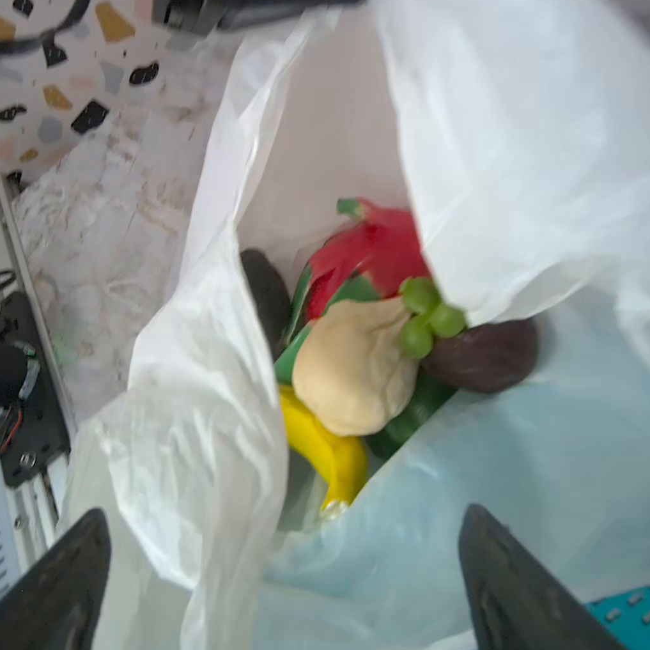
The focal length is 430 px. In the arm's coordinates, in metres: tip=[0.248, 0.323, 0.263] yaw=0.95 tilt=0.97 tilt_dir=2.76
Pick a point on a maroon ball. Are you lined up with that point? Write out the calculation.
Maroon ball: pixel (487, 355)
Where the gripper would land if lowered vertically: (370, 519)
Offset right in the picture ≈ 0.063 m
Offset up in the picture ≈ 0.063 m
Picture right, in the arm's axes = (cos(yaw), sin(yaw)) = (cos(0.95), sin(0.95)) = (0.582, 0.813)
Picture up, in the arm's axes = (-sin(yaw), cos(yaw)) = (-0.813, 0.582)
Move = offset right × picture right + offset up × picture up = 0.063 × (0.582, 0.813) + 0.063 × (-0.813, 0.582) = (-0.015, 0.088) m
Goal = tip + move = (0.248, 0.323) + (-0.015, 0.088) = (0.233, 0.411) m
Distance to move = √((-0.015)² + 0.088²) = 0.089 m
Lined up (within 0.02 m)? 0.089 ≥ 0.02, so no
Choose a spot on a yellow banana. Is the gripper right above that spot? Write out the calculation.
Yellow banana: pixel (328, 456)
Where the gripper would land if lowered vertically: (370, 519)
Offset right in the picture ≈ -0.024 m
Offset up in the picture ≈ 0.030 m
Picture right, in the arm's axes = (cos(yaw), sin(yaw)) = (cos(0.95), sin(0.95)) = (0.582, 0.813)
Picture up, in the arm's axes = (-sin(yaw), cos(yaw)) = (-0.813, 0.582)
Move = offset right × picture right + offset up × picture up = -0.024 × (0.582, 0.813) + 0.030 × (-0.813, 0.582) = (-0.038, -0.002) m
Goal = tip + move = (0.248, 0.323) + (-0.038, -0.002) = (0.210, 0.321) m
Distance to move = √((-0.038)² + (-0.002)²) = 0.038 m
Lined up (within 0.02 m)? 0.038 ≥ 0.02, so no
